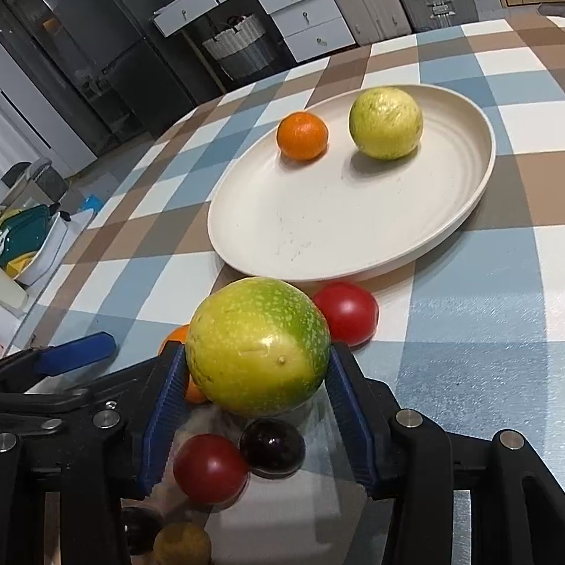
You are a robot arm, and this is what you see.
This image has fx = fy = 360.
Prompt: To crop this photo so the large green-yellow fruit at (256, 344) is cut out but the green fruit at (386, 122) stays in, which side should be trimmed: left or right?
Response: Left

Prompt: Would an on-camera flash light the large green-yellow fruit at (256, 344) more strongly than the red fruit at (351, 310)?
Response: Yes

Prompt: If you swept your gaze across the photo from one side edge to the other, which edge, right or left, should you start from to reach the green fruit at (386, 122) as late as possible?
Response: Left

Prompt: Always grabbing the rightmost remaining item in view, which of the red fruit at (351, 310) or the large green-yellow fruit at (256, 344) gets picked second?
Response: The large green-yellow fruit

